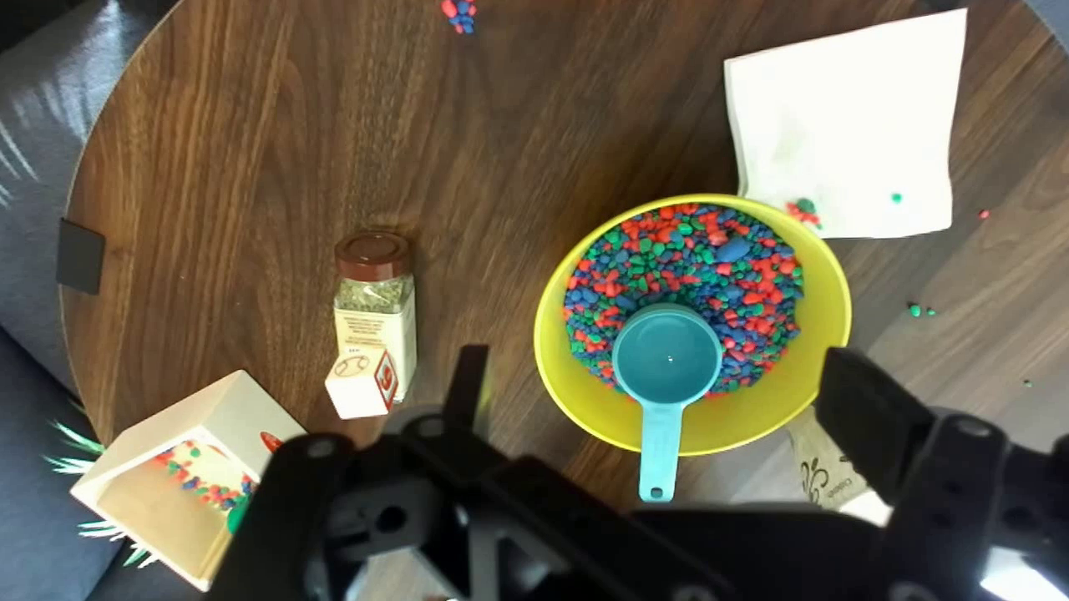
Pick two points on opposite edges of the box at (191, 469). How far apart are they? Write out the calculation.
True size ≈ 15.7 cm
Endpoints: (136, 544), (257, 382)
Size in pixels = √((257 - 136)² + (544 - 382)²) = 202 px
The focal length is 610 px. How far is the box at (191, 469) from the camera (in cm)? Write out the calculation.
Depth = focal length × true size / size in pixels = 610 × 15.7 / 202 = 47.4 cm
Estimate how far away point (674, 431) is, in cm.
37.1
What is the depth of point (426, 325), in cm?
42.8
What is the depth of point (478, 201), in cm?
37.9
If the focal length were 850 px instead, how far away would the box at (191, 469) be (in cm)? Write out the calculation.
Depth = focal length × true size / size in pixels = 850 × 15.7 / 202 = 66.1 cm
